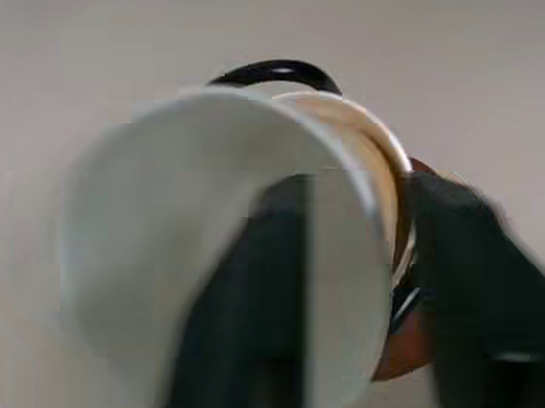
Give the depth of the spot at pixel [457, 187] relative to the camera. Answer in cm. 8.6
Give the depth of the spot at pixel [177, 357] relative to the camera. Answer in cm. 6.9
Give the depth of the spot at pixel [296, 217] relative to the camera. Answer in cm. 8.0
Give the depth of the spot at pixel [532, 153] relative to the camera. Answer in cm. 25.2
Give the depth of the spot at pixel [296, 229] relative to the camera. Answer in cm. 7.8
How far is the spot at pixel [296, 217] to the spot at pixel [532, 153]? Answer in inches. 8.1
